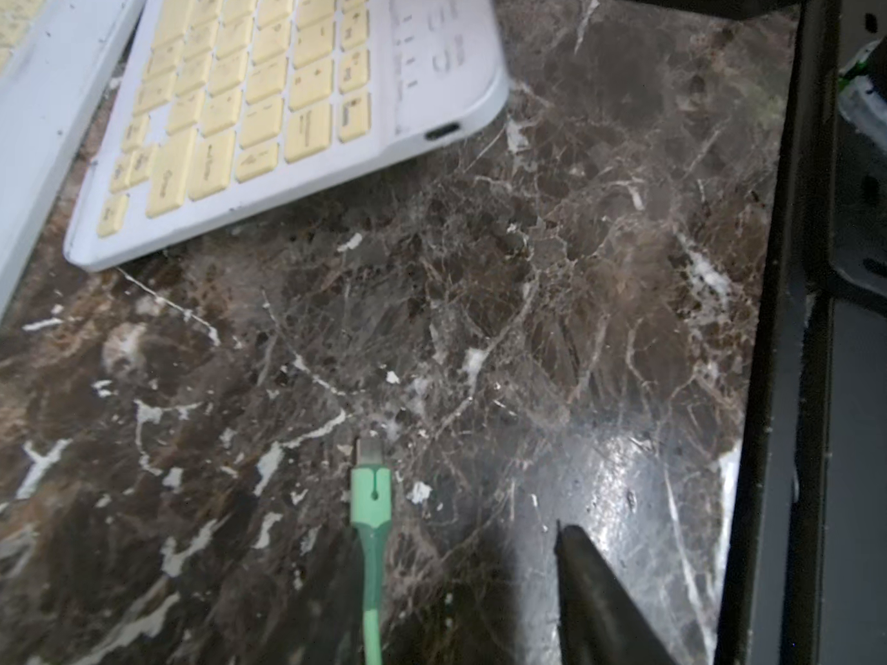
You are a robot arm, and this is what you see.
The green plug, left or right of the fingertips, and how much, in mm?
25 left
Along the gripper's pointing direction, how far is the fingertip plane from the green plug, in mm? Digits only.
26
